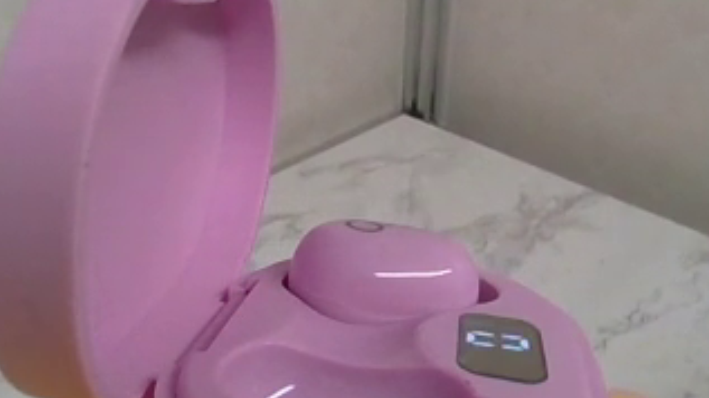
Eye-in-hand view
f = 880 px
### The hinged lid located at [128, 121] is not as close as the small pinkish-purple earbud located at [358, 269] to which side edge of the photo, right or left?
right

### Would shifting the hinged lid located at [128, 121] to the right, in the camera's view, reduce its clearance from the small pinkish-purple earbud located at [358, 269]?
yes

